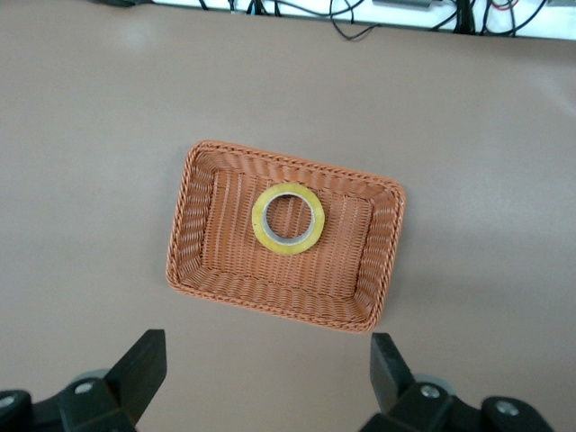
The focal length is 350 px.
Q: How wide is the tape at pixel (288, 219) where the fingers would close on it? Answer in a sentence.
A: The real-world width of the tape at pixel (288, 219) is close to 11.3 centimetres.
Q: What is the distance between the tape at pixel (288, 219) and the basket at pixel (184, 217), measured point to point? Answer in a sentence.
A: The straight-line distance between the tape at pixel (288, 219) and the basket at pixel (184, 217) is 17.0 centimetres.
